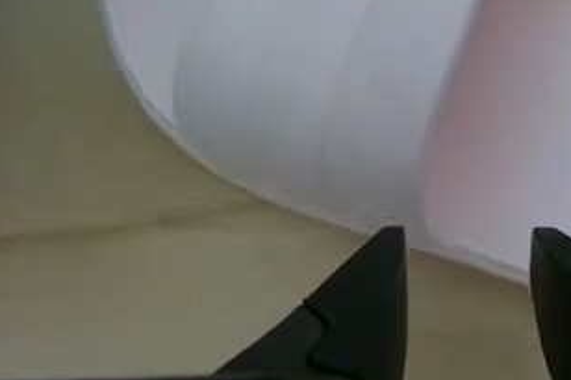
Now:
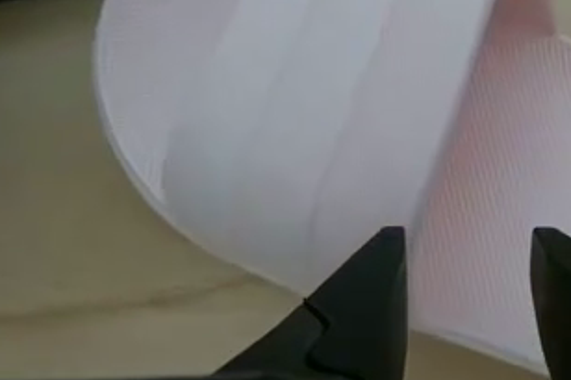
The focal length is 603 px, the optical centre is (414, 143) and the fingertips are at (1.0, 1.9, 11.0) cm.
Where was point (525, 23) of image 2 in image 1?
out of view
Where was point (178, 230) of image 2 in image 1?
[190, 154]
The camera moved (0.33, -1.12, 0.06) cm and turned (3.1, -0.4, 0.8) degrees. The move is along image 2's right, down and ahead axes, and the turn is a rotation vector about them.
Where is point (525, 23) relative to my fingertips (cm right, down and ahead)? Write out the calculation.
Match in image 1: out of view, so can't triangulate
Depth by eye ≈ 16.0 cm
Right of the camera = (x − centre x) × depth / focal length = (525 − 414) × 16.0 / 603 = 2.9 cm
Down from the camera = (y − centre y) × depth / focal length = (23 − 143) × 16.0 / 603 = -3.2 cm
Offset = (right, down, depth) − fingertips = (2.9, -3.2, 16.0) − (1.0, 1.9, 11.0) = (1.9, -5.1, 5.0) cm
Would the fingertips close on that exact spot? no
